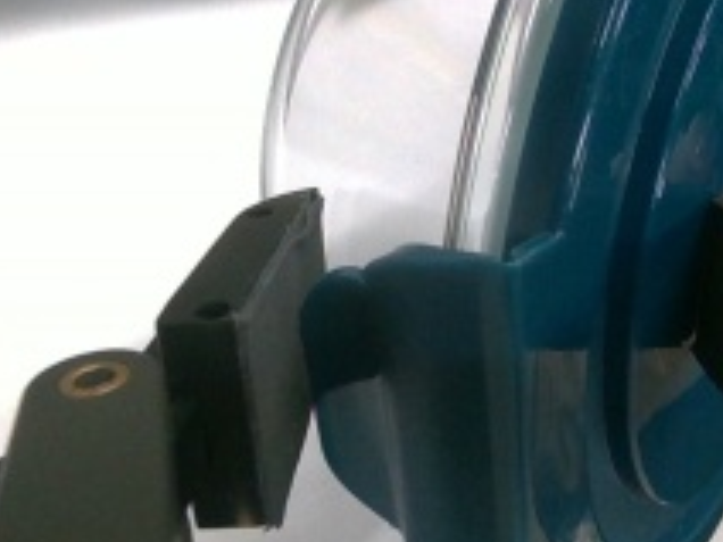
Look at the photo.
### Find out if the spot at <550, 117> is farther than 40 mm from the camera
Yes

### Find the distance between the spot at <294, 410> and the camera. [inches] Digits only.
3.7

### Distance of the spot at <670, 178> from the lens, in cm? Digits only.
9.0

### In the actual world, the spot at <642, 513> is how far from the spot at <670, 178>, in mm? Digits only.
60

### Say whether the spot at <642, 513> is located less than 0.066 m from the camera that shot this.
No

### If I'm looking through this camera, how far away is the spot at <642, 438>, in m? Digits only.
0.106

